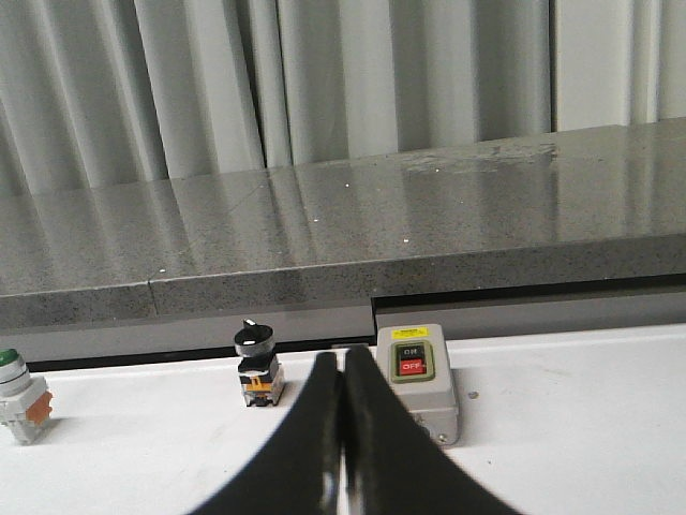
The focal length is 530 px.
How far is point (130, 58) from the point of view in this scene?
108.8 centimetres

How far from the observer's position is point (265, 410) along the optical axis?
46.4cm

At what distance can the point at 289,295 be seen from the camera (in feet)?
1.727

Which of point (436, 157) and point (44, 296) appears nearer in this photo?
point (44, 296)

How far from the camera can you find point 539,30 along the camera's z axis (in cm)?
99.3

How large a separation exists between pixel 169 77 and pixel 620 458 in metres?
1.038

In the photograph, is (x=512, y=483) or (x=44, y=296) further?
(x=44, y=296)

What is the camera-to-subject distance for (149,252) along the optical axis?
637 millimetres

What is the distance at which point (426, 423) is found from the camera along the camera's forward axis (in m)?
0.382

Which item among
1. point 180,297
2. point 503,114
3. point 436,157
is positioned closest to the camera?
point 180,297

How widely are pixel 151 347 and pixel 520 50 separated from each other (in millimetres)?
857

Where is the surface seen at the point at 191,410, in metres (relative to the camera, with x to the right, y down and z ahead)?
(-0.134, 0.149, 0.479)

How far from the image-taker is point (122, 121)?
1155 millimetres

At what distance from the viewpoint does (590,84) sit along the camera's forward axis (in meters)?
1.012

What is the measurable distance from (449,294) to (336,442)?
45.5 cm

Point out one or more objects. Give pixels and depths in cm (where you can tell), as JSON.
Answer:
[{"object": "grey switch box", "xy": [417, 394], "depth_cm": 37.6}, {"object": "black selector switch", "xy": [255, 364], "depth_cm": 45.4}, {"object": "green-capped white push-button switch", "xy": [16, 396]}]

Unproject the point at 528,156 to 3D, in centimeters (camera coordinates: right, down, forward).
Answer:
(31.4, -14.7, 87.8)

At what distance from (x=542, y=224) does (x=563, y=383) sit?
16.7cm
